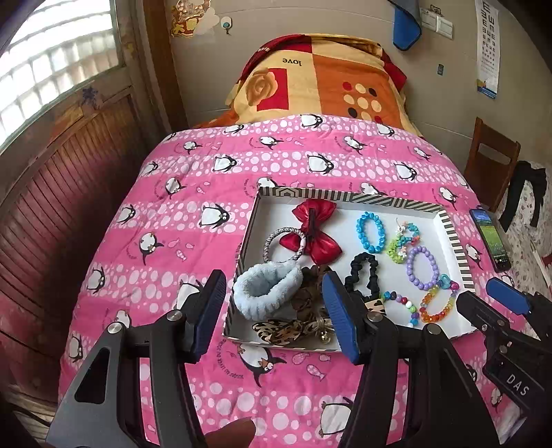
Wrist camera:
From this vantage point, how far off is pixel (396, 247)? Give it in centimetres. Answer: About 28.4 cm.
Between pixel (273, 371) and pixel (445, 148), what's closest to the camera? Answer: That would be pixel (273, 371).
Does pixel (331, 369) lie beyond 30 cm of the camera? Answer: No.
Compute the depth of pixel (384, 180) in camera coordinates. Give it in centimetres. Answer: 38.2 cm from the camera.
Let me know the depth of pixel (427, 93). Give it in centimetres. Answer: 55.3 cm.
